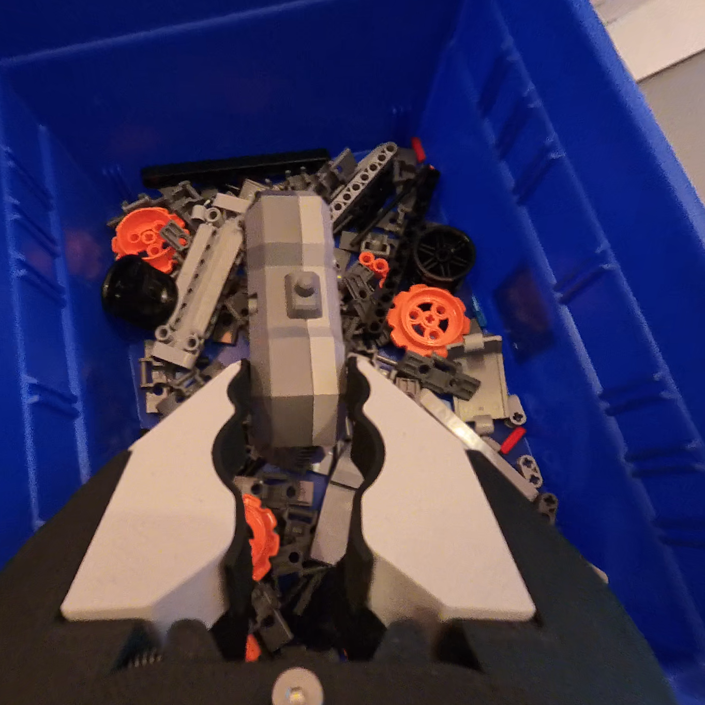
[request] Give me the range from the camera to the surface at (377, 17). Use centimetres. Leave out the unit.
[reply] 20.4
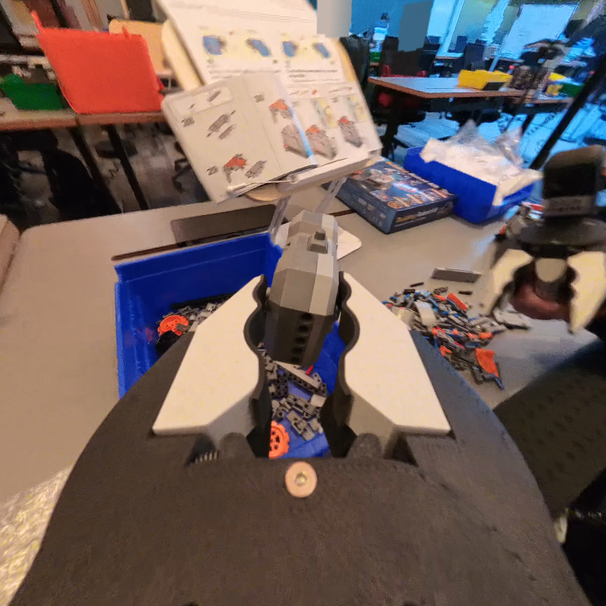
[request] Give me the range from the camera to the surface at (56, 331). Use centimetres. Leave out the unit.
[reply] 36.7
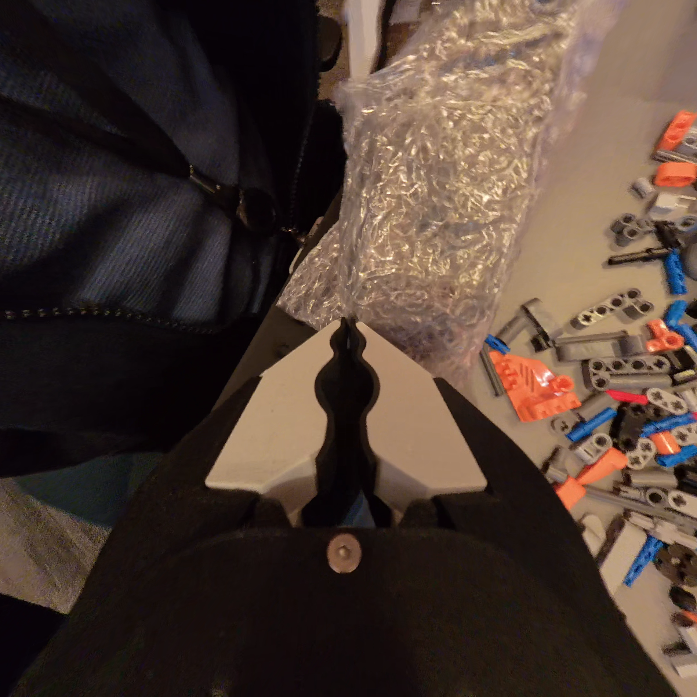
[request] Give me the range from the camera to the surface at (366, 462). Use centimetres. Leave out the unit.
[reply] 7.5
